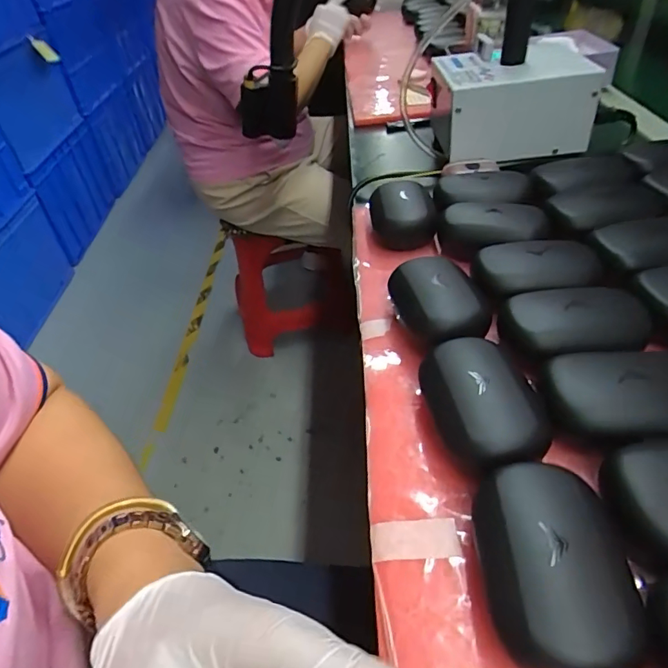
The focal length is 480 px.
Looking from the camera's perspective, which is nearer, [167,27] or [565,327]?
[565,327]

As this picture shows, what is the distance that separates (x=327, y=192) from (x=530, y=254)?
796mm

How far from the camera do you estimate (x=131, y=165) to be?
2.253 meters

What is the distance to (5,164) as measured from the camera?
1.455m

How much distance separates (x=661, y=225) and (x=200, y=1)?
78.7cm

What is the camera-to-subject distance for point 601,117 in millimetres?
507

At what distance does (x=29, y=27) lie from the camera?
1652 mm

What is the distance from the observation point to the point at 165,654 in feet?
0.469

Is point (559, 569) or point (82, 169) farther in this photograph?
point (82, 169)

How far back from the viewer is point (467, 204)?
41.3 centimetres

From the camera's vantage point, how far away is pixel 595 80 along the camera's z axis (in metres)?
0.465

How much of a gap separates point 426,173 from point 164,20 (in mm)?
655

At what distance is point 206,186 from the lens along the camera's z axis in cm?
106.2

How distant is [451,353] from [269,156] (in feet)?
2.838

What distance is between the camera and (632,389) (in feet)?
0.821

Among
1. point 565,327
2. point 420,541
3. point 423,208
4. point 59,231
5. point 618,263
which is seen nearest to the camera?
point 420,541

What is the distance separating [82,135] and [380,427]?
2.065 meters

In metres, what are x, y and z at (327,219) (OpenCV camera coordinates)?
(-0.015, -0.248, 1.040)

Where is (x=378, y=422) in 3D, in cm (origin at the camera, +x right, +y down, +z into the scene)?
(2.7, 5.5, 29.8)

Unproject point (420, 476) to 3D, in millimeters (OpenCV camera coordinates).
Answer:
(48, 79, 266)

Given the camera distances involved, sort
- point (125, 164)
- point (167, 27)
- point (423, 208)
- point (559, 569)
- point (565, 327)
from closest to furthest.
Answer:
1. point (559, 569)
2. point (565, 327)
3. point (423, 208)
4. point (167, 27)
5. point (125, 164)

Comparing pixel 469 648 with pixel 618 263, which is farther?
pixel 618 263

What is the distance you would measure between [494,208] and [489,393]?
0.197 meters
